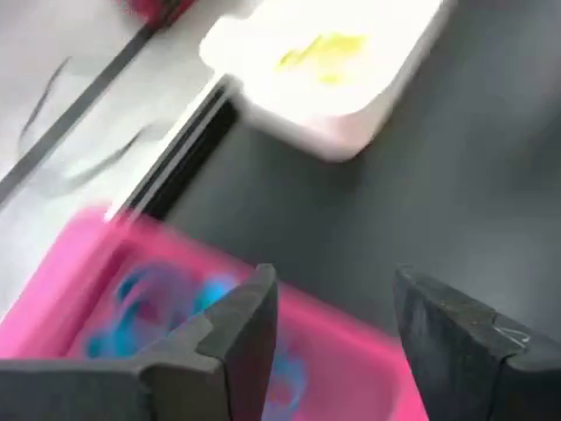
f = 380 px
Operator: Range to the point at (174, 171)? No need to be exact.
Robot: I'd estimate 32 centimeters.
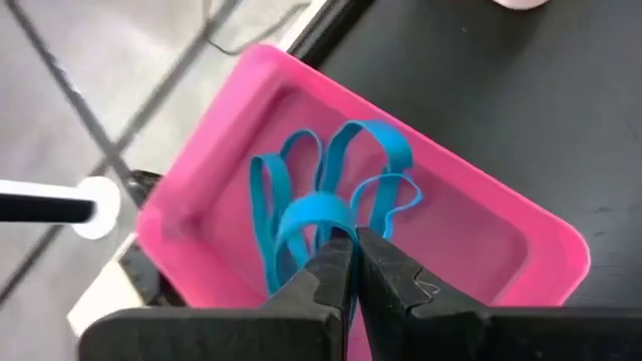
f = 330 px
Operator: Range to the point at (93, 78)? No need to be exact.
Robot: I'd estimate 167 centimeters.
